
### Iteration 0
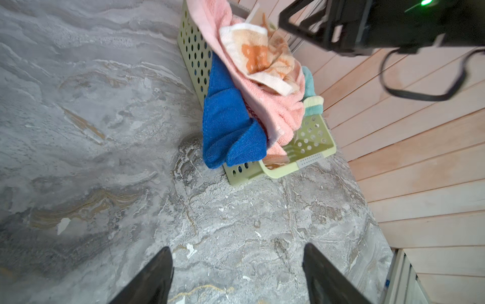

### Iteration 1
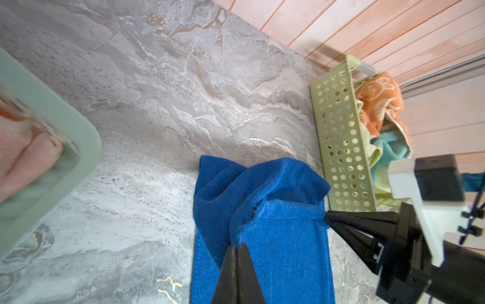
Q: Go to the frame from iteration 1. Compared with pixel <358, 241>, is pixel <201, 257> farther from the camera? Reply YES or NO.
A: NO
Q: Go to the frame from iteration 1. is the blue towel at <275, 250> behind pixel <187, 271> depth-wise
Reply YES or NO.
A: YES
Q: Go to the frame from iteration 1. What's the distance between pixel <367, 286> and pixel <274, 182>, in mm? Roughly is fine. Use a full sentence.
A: Measured point to point, pixel <367, 286> and pixel <274, 182> are 410 millimetres apart.
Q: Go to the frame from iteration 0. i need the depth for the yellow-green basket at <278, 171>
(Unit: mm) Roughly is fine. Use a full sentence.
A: The camera is separated from the yellow-green basket at <278, 171> by 202 millimetres.
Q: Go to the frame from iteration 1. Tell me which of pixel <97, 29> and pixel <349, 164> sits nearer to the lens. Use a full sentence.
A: Comparing pixel <97, 29> with pixel <349, 164>, the nearer to the camera is pixel <97, 29>.
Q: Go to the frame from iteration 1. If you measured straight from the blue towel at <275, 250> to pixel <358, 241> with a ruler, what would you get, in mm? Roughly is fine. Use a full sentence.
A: distance from the blue towel at <275, 250> to pixel <358, 241> is roughly 112 millimetres
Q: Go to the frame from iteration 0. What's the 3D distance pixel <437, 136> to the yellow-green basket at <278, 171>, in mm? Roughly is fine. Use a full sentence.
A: The direct distance between pixel <437, 136> and the yellow-green basket at <278, 171> works out to 519 millimetres.
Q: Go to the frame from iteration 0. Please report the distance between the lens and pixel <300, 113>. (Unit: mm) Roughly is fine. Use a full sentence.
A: The z-distance from the camera to pixel <300, 113> is 290 millimetres.
